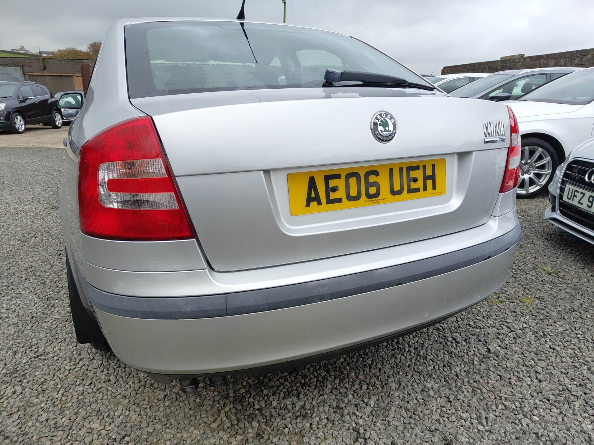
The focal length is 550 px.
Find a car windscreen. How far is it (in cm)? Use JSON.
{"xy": [242, 56], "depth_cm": 224.0}
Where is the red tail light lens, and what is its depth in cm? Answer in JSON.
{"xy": [128, 186], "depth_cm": 161.9}
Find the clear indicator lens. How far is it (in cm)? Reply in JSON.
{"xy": [137, 182], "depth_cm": 161.3}
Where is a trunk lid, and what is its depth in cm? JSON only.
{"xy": [316, 138], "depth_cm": 169.5}
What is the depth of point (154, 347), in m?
1.68
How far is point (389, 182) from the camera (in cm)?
185.1
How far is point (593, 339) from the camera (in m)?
2.63
